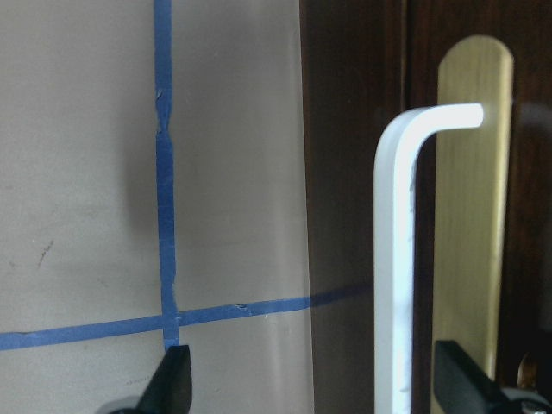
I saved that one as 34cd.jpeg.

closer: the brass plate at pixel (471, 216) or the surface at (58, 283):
The brass plate at pixel (471, 216)
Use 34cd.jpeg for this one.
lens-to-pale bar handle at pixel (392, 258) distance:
0.127 m
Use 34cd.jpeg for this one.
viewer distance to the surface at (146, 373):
0.270 m
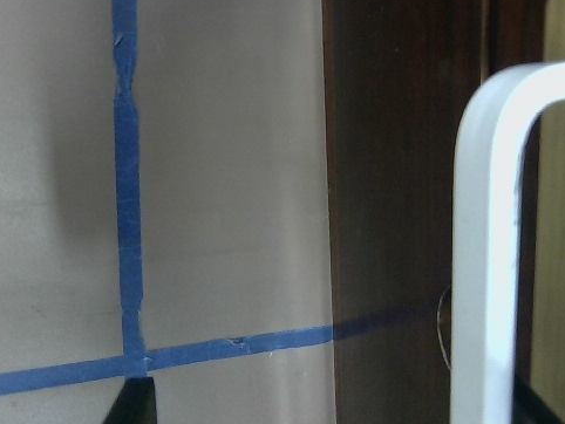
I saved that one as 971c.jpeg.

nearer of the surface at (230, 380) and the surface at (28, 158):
The surface at (28, 158)
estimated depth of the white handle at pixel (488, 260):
0.113 m
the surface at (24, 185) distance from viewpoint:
0.226 m
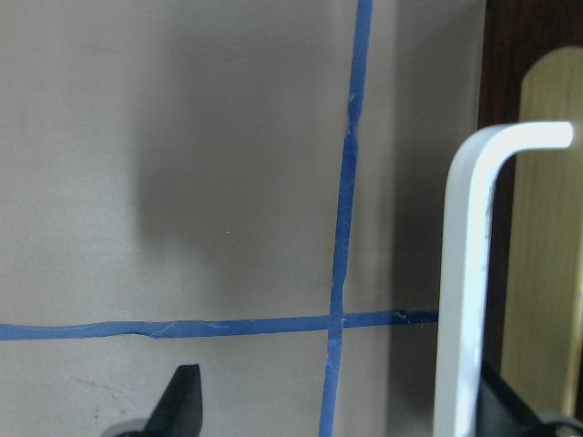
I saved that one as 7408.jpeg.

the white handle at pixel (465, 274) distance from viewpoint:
0.150 m
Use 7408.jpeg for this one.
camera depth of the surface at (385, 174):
0.280 m
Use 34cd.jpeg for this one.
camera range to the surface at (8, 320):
0.237 m
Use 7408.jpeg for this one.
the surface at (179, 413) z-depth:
0.121 m
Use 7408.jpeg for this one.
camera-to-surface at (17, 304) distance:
0.233 m
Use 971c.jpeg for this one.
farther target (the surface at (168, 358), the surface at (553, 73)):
The surface at (168, 358)
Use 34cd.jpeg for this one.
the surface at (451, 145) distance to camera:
0.137 m
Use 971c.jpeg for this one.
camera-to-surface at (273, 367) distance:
0.283 m
